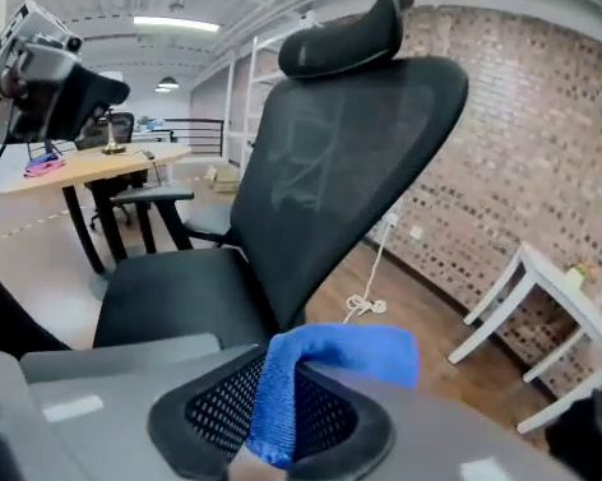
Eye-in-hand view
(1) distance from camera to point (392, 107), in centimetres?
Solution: It's about 19.2 centimetres away.
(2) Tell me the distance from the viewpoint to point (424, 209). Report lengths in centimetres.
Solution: Its depth is about 146.2 centimetres.
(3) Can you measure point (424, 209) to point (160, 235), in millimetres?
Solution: Looks like 2186 millimetres.
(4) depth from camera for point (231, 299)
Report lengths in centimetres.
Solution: Looks like 48.7 centimetres.
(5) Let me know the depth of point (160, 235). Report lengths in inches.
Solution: 53.7 inches or so.
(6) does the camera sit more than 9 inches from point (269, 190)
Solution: Yes
